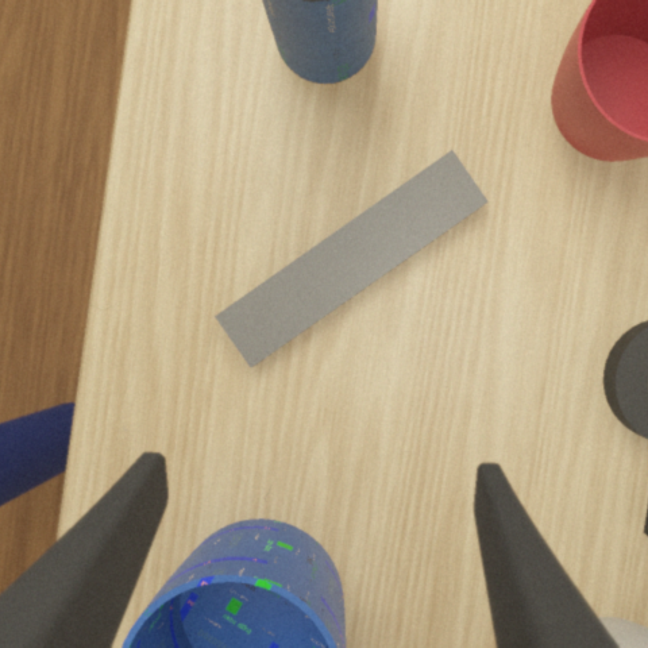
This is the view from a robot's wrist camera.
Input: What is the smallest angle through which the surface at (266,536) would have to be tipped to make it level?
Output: Approx. 87 deg
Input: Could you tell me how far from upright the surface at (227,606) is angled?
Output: Approx. 90 deg
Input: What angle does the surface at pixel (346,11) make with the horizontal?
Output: Approx. 90 deg
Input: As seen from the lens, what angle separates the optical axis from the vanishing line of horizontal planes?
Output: Approx. 87 deg
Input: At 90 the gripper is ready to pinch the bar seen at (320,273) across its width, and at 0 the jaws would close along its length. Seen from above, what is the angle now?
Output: Approx. 37 deg
